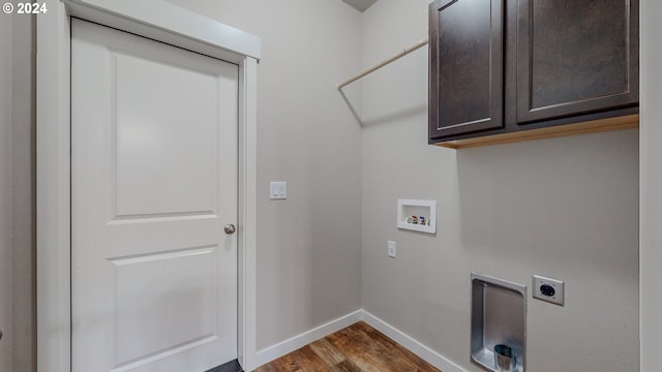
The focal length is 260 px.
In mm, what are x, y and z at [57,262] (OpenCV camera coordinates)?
(-1193, 336, 1150)

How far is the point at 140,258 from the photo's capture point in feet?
4.61

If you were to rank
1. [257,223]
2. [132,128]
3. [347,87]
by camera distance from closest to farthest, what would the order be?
[132,128] < [257,223] < [347,87]

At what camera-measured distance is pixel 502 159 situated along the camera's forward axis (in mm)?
1368

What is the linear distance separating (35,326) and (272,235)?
111 cm

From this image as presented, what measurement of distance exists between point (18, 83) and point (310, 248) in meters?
1.66

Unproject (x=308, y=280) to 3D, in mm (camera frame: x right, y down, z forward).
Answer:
(-162, 691, 1928)

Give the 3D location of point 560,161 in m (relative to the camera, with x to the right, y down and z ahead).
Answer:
(1.02, -0.11, 1.18)

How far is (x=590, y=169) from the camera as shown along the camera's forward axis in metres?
1.10

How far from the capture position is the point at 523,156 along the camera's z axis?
129 centimetres

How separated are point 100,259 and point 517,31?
2.14 meters

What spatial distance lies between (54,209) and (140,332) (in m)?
0.76

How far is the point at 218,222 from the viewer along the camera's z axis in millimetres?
1632

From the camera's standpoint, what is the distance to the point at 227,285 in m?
1.67

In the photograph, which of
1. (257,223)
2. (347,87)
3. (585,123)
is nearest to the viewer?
(585,123)

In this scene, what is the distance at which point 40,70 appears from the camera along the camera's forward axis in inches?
43.6

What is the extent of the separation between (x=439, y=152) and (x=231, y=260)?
1481 millimetres

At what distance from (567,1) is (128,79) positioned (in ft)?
6.30

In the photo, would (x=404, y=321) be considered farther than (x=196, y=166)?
Yes

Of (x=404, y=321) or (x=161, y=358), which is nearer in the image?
(x=161, y=358)

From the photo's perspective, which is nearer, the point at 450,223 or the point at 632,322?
the point at 632,322

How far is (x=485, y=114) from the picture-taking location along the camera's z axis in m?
1.15

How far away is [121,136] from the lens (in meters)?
1.34
